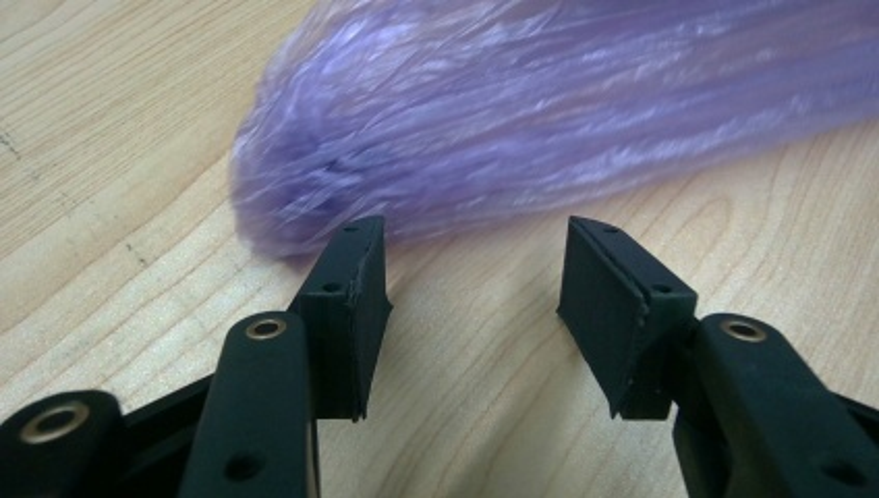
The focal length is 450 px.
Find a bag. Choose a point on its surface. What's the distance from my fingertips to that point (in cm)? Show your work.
Where the fingertips would meet: pixel (477, 279), depth: about 11.4 cm
Bag: pixel (540, 115), depth: about 13.4 cm
Ahead = object depth - fingertip depth = 13.4 - 11.4 = 2.0 cm
Right of the fingertips: about 2.0 cm
Down from the fingertips: about -4.7 cm
Straight-line distance = sqrt(ahead^2 + right^2 + down^2) = sqrt(2.0^2 + 2.0^2 + (-4.7)^2) = 5.5 cm
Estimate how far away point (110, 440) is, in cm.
5.4
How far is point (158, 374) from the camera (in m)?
0.102
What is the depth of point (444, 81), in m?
0.134
